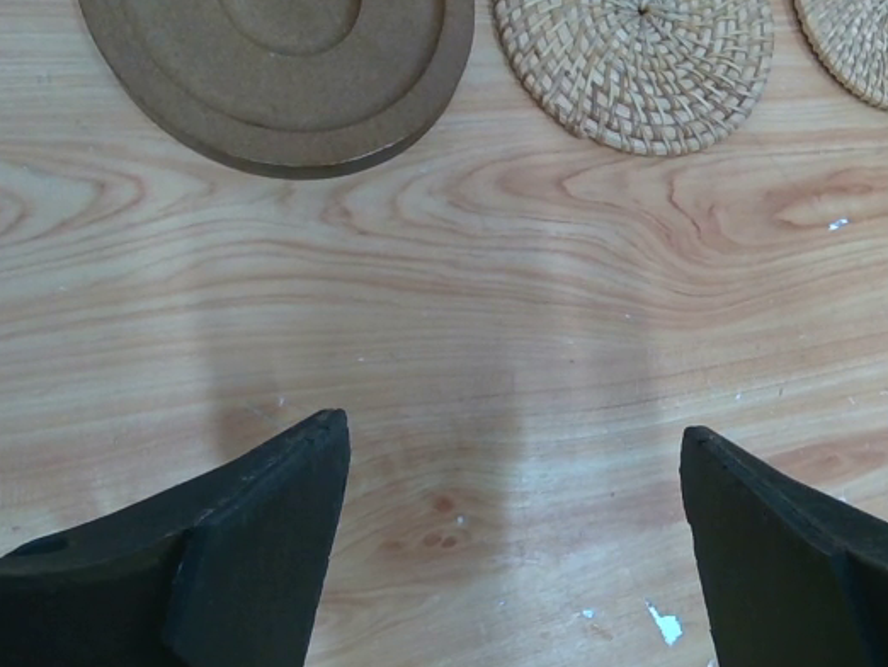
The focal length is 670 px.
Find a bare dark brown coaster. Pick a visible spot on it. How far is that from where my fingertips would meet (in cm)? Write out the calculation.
Where the fingertips would meet: pixel (512, 434), depth ≈ 14.9 cm
Bare dark brown coaster: pixel (276, 39), depth ≈ 19.4 cm
Ahead = object depth - fingertip depth = 19.4 - 14.9 = 4.5 cm
Right of the fingertips ≈ -7.0 cm
Down from the fingertips ≈ -11.0 cm
Total distance = √(ahead² + right² + down²) = √(4.5² + (-7.0)² + (-11.0)²) = 13.8 cm
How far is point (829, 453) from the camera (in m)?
0.239
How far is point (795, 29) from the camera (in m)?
0.253
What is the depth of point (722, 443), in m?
0.126
